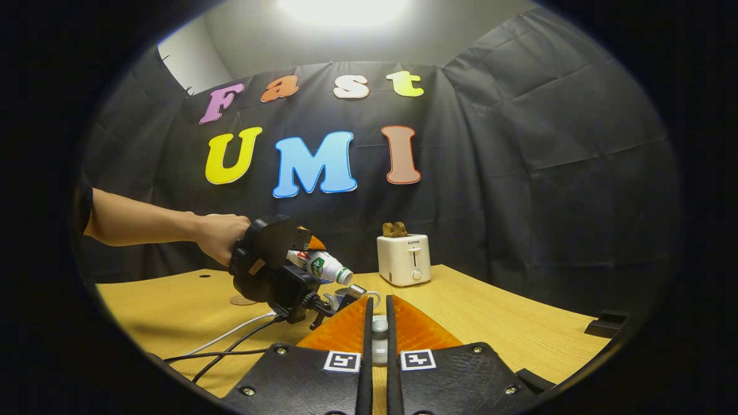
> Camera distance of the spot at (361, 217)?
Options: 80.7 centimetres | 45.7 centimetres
80.7 centimetres
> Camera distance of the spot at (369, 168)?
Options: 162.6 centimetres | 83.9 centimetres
83.9 centimetres
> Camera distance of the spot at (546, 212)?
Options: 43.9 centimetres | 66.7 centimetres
43.9 centimetres
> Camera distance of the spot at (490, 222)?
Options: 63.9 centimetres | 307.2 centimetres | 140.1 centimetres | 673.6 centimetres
63.9 centimetres
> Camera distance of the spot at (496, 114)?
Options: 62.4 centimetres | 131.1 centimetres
62.4 centimetres
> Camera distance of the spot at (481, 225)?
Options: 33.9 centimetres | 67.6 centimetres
67.6 centimetres
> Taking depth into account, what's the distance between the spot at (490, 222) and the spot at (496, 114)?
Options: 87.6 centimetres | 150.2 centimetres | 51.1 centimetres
51.1 centimetres
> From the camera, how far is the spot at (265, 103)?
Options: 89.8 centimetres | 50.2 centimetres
89.8 centimetres
